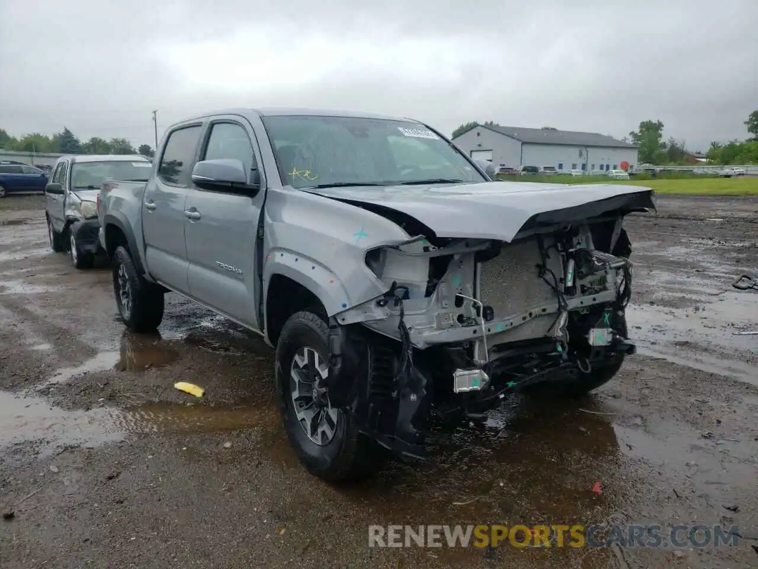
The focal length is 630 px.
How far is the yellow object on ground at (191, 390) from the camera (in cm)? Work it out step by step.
Endpoints: (175, 383), (204, 394)
Real span: about 24.6 cm
Span in pixels = sqrt((204 - 175)^2 + (394 - 383)^2) = 31 px
Distance from the camera = focal length * real span / span in pixels = 630 * 24.6 / 31 = 499.9 cm
